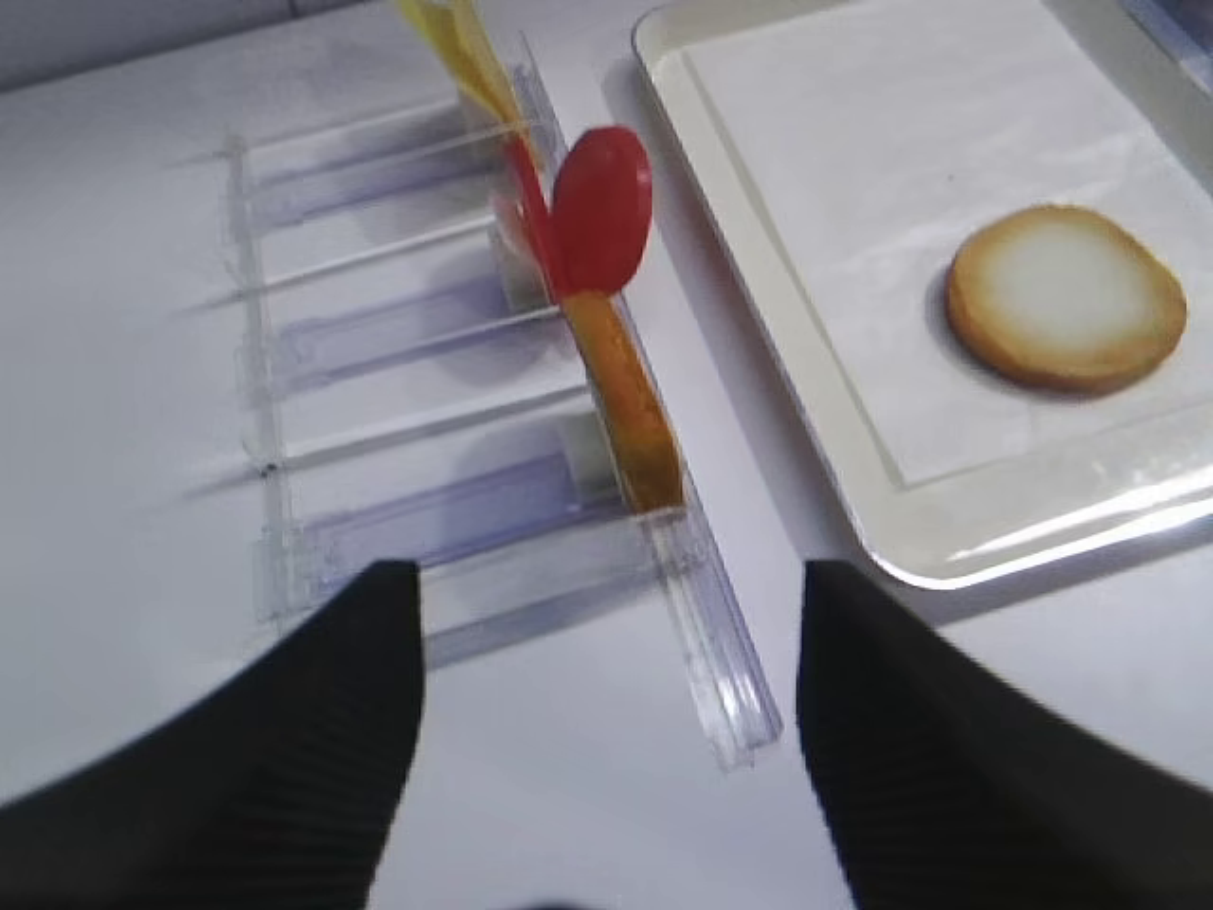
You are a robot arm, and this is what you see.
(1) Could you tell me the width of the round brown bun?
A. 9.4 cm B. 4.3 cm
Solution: A.
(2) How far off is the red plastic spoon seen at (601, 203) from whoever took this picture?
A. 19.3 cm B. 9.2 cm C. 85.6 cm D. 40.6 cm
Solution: D.
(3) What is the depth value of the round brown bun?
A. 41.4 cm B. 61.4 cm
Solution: A.
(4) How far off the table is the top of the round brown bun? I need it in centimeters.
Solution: 1.7 cm
